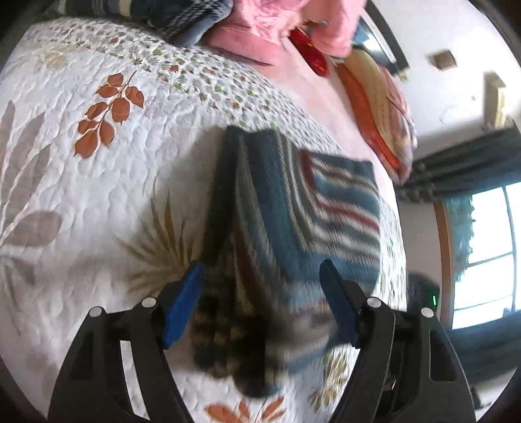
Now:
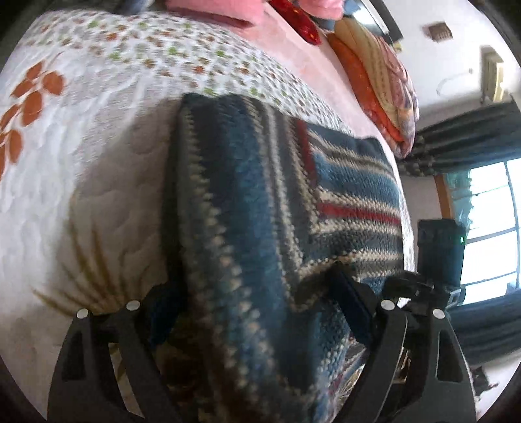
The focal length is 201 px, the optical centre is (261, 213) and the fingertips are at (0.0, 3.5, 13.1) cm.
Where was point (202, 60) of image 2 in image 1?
[237, 97]
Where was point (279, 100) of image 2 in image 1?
[290, 132]
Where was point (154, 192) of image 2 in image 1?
[207, 187]
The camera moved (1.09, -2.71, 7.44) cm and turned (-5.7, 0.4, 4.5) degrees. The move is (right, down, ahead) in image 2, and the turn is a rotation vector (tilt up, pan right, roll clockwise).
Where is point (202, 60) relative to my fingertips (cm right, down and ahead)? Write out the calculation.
Same point in image 1: (237, 97)
Lens distortion: too large to triangulate
Estimated depth ≈ 15.0 cm
Right of the camera ≈ -5.9 cm
Down from the camera ≈ -15.3 cm
From the fingertips = (right, down, depth) - fingertips = (-5.9, -15.3, 15.0) - (0.0, 3.5, 13.1) = (-5.9, -18.8, 1.9) cm
Between the fingers? no
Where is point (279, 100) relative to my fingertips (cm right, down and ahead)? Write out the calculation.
Same point in image 1: (290, 132)
Lens distortion: too large to triangulate
Estimated depth ≈ 21.8 cm
Right of the camera ≈ 2.3 cm
Down from the camera ≈ -13.9 cm
From the fingertips = (right, down, depth) - fingertips = (2.3, -13.9, 21.8) - (0.0, 3.5, 13.1) = (2.3, -17.4, 8.7) cm
Between the fingers? no
